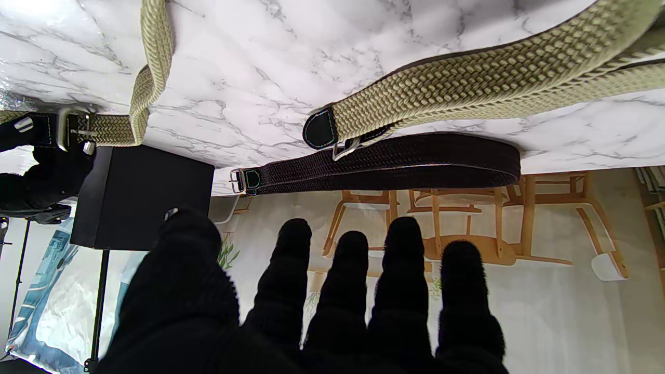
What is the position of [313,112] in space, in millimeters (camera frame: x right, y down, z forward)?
(-12, -80, 264)

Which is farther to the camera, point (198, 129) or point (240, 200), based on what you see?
point (240, 200)

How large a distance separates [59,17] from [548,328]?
0.748m

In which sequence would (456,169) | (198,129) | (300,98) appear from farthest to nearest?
(456,169)
(198,129)
(300,98)

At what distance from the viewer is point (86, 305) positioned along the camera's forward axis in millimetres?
1713

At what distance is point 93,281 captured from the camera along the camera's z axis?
1.750 meters

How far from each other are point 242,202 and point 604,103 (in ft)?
2.907

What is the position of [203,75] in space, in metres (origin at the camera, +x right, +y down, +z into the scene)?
(-0.094, -0.095, 0.217)

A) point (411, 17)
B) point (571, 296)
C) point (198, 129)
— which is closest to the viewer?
point (411, 17)

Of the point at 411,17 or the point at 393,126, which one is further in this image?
the point at 393,126

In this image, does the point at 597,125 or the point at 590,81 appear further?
the point at 597,125

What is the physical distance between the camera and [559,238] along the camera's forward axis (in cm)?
55.3

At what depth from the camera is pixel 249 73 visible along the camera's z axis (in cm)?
21.1

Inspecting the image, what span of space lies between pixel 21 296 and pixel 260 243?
2674 millimetres

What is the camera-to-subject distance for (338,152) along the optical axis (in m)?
0.268

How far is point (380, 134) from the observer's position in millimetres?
227

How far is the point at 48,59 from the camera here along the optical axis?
20.8 cm

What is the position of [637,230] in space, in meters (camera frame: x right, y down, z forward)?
(0.579, 0.059, 0.517)

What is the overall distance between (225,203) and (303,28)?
89.9 cm

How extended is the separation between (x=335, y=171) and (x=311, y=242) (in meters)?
0.430

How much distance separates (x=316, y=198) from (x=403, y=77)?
62.0 centimetres

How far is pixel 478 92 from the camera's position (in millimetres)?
170

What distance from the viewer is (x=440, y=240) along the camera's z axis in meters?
0.628
